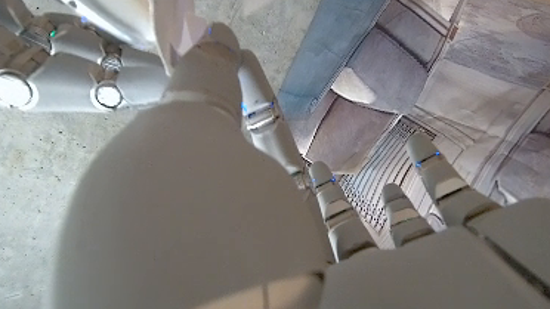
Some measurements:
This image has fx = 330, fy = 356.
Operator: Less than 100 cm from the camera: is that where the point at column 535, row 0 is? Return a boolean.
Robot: true
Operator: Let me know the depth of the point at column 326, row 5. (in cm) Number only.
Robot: 83.1
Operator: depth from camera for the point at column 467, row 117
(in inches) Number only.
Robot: 18.2
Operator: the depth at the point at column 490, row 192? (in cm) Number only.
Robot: 39.6
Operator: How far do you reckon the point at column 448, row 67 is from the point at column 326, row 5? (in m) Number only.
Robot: 0.406
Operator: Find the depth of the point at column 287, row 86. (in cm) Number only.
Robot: 87.9
